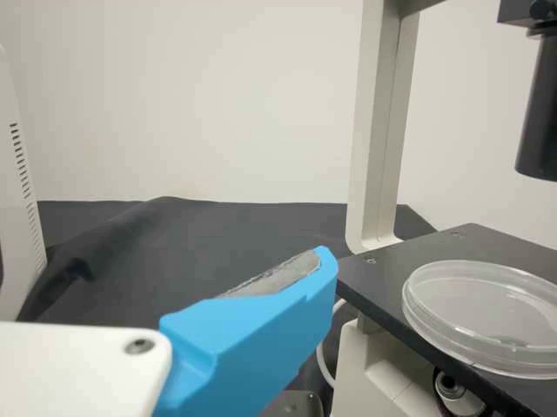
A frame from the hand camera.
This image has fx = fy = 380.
The picture puts pixel (320,20) at a depth of 92.7 cm.
In the depth comparison of the petri dish at (489,318) and pixel (492,213), the closer one is the petri dish at (489,318).
Along the camera's viewing axis, pixel (303,168) is 107.2 cm out.
Pixel (545,137) is at a depth of 19.8 cm.
Pixel (448,74) is at a depth of 88.3 cm.
Of pixel (505,390) and pixel (274,113), the lower depth value goes to pixel (505,390).
